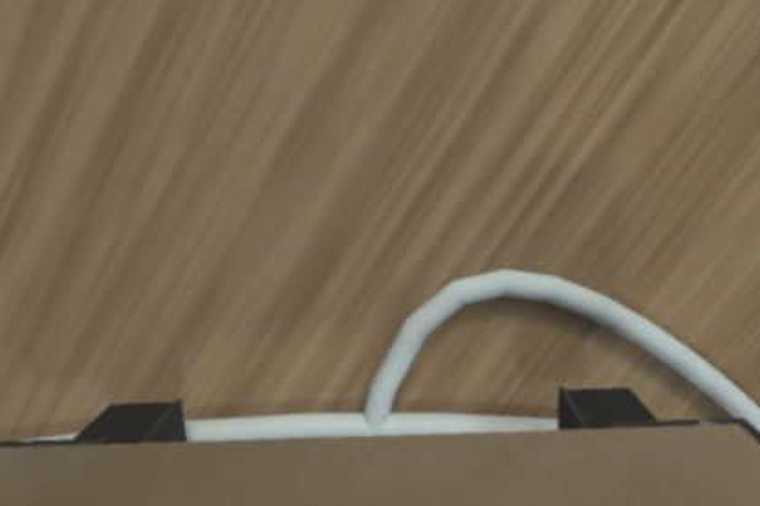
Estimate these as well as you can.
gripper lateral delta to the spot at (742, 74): right: 8.2 cm
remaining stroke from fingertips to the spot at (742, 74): 1.4 cm
